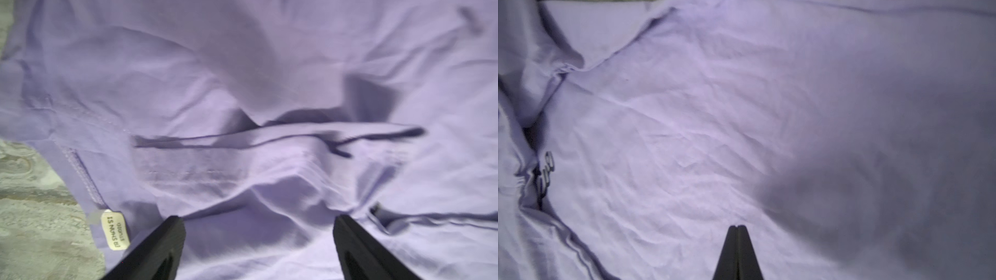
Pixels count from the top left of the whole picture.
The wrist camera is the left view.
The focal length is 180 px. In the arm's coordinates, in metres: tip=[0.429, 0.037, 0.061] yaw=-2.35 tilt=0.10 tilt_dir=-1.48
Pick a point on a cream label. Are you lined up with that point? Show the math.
Cream label: at (115, 230)
Spot straight below the gripper: (255, 170)
Gap right in the picture ~ -0.122 m
Gap up in the picture ~ -0.059 m
Picture right, in the arm's axes = (cos(yaw), sin(yaw)) = (cos(-2.35), sin(-2.35)) = (-0.703, -0.711)
Picture up, in the arm's axes = (-sin(yaw), cos(yaw)) = (0.711, -0.703)
Move = gap right * picture right + gap up * picture up = -0.122 * (-0.703, -0.711) + (-0.059) * (0.711, -0.703) = (0.044, 0.128) m
New position = tip + move = (0.429, 0.037) + (0.044, 0.128) = (0.473, 0.165) m
Distance to move = sqrt(0.044**2 + 0.128**2) = 0.135 m
Lined up (within 0.02 m)? 0.135 >= 0.02, so no
